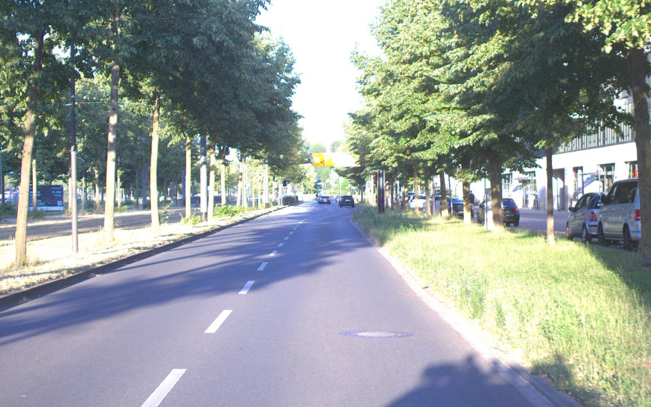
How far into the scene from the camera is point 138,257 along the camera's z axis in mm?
27776

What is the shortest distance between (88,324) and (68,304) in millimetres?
2687

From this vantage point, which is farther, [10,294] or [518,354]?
[10,294]

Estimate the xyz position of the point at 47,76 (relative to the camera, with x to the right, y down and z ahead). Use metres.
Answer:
(-5.29, -2.41, 23.85)

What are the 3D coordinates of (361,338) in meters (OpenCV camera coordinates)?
(0.40, 1.49, 14.00)

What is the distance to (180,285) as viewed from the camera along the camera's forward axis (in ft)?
70.2

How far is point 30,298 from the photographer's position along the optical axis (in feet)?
59.0

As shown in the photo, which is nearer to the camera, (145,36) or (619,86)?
(619,86)

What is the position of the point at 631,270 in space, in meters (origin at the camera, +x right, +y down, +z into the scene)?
(5.80, 1.27, 23.79)

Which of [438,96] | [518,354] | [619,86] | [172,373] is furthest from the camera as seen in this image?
[438,96]

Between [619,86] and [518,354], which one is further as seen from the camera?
[619,86]

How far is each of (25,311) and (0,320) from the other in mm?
1169

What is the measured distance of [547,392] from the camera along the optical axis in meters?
9.95

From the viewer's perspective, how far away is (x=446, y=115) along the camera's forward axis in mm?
40573

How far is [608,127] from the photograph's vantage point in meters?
26.0

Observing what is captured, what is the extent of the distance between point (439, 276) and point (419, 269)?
4.20 meters

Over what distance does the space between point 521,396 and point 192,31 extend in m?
25.6

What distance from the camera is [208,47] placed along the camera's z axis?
109 feet

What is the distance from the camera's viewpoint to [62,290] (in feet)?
65.7

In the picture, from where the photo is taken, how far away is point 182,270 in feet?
84.2

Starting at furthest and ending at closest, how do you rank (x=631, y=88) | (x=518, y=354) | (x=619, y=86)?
(x=619, y=86) > (x=631, y=88) > (x=518, y=354)

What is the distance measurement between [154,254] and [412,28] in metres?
16.6

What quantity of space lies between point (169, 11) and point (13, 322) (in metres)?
21.8
